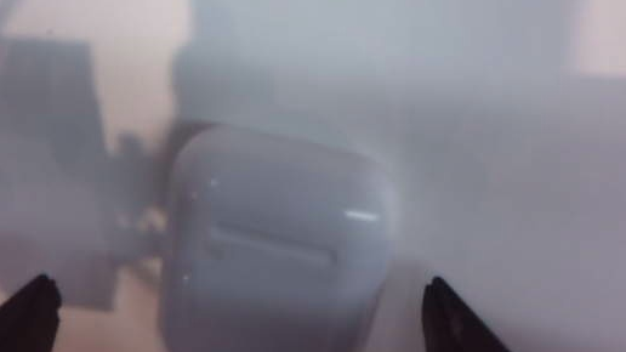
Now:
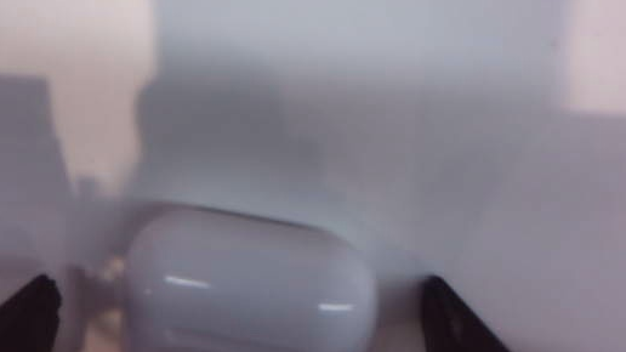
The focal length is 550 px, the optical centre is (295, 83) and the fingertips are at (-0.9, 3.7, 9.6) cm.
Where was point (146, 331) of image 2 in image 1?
[191, 233]
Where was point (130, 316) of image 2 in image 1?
[177, 218]
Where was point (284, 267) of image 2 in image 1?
[316, 178]
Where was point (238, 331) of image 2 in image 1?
[275, 229]
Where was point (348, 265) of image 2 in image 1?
[374, 182]
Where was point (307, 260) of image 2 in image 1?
[337, 175]
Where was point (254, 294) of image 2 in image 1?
[290, 197]
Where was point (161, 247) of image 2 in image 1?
[206, 156]
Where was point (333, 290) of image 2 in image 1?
[360, 200]
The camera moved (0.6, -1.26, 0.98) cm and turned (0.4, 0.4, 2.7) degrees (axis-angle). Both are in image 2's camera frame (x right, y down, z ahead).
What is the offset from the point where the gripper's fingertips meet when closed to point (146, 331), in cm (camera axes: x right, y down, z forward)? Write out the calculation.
Same point in image 1: (191, 233)
Lens distortion: small
With the camera's turn undone = (191, 233) rotated by (-0.4, -0.4, -2.7) degrees = (194, 242)
Parallax in y = 242 - 331 = -89 px
Pixels from centre = 242 - 83 = 159 px
Depth = (focal length × move down - pixels from centre × move ahead) / parallax = (550 × (-1.26) - 159 × 0.98) / (-89) = (-693 - 155.82) / (-89) = -848.82 / (-89) = 9.5 cm
Right of the camera = (x - centre x) × depth / focal length = (146 - 295) × 9.5 / 550 = -2.6 cm
Down from the camera = (y - centre y) × depth / focal length = (331 - 83) × 9.5 / 550 = 4.3 cm
From the fingertips = (right, down, depth) - fingertips = (-2.6, 4.3, 9.5) - (-0.9, 3.7, 9.6) = (-1.7, 0.6, -0.1) cm
Between the fingers? yes
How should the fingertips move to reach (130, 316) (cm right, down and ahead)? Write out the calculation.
Same point in image 1: (177, 218)
Lens distortion: small
With the camera's turn undone = (177, 218) rotated by (-0.4, -0.4, -2.7) degrees = (179, 228)
Parallax in y = 228 - 316 = -88 px
Pixels from centre = 228 - 83 = 145 px
Depth = (focal length × move down - pixels from centre × move ahead) / parallax = (550 × (-1.26) - 145 × 0.98) / (-88) = (-693 - 142.1) / (-88) = -835.1 / (-88) = 9.5 cm
Right of the camera = (x - centre x) × depth / focal length = (130 - 295) × 9.5 / 550 = -2.9 cm
Down from the camera = (y - centre y) × depth / focal length = (316 - 83) × 9.5 / 550 = 4.0 cm
From the fingertips = (right, down, depth) - fingertips = (-2.9, 4.0, 9.5) - (-0.9, 3.7, 9.6) = (-2.0, 0.3, -0.1) cm
Between the fingers? yes
